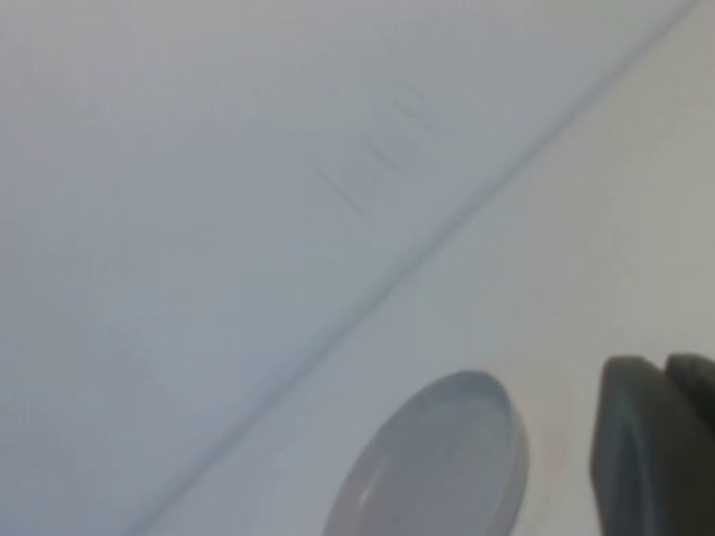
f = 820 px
The white bench @ 622,195 and the point at 195,161: which one is nearer to the camera?
the white bench @ 622,195
500 mm — is the point at 165,491 closer than that to the camera? Reply YES or NO.
NO
Ranking the point at 77,469 and the point at 692,26 by distance from the camera, which comes out farther?
the point at 77,469
Can you tell me whether the point at 584,116 or the point at 442,454 is closer to the camera?
the point at 442,454
Estimate the distance from the camera to the point at 616,209. Give it in millimetres. No need to be exact.
572 mm
What's the distance between the point at 616,209 and the white bench @ 622,195? Give it in millimetres. No need to be exact.
12 mm
